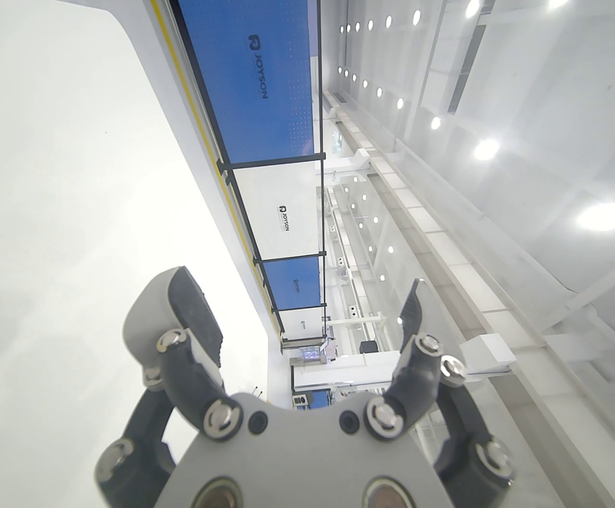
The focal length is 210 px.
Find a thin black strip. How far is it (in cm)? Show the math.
Pixel: (321, 156)
Opposite edges: (220, 167), (325, 155)
Apparent size = √((325 − 220)² + (167 − 155)²) = 106 px
Actual size ≈ 85.9 cm
Distance = focal length × actual size / apparent size = 210 × 85.9 / 106 = 170.2 cm
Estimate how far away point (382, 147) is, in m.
5.253
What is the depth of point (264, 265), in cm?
233.9
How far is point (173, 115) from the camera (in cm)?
144.7
